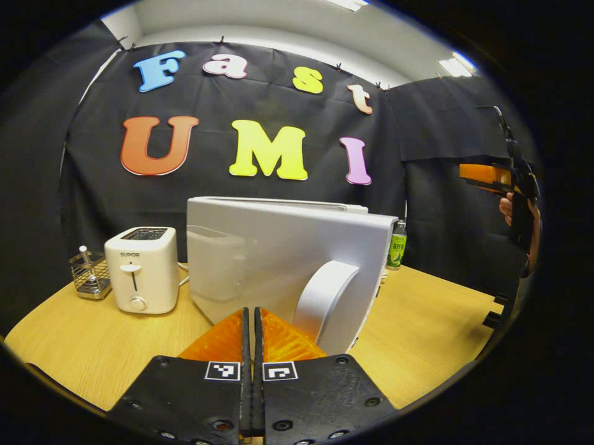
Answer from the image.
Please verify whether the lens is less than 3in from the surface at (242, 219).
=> no
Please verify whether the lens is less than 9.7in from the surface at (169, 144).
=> no
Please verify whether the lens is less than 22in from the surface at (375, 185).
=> no
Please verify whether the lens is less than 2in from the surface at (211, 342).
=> no
